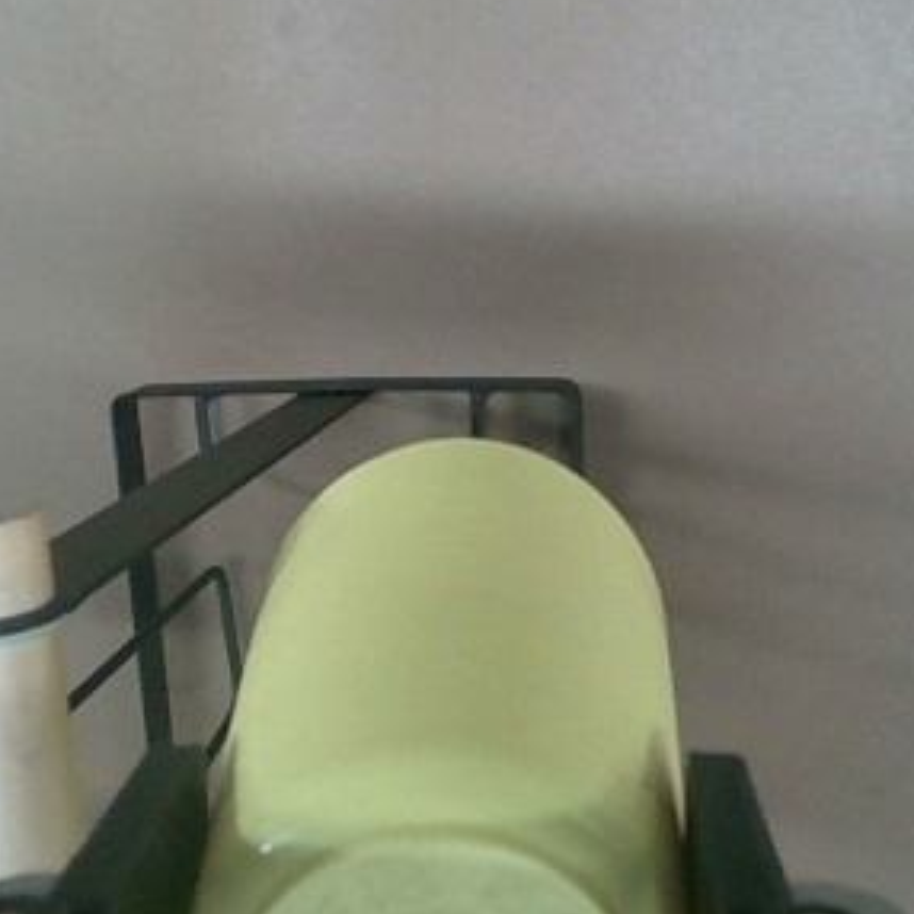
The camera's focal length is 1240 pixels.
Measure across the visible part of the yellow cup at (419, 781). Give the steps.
True size ≈ 5.5 cm
Edges: (215, 781), (679, 781)
Size in the image = 679 − 215 = 464 px
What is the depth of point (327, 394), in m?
0.339
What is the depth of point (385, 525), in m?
0.181
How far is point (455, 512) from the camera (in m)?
0.182
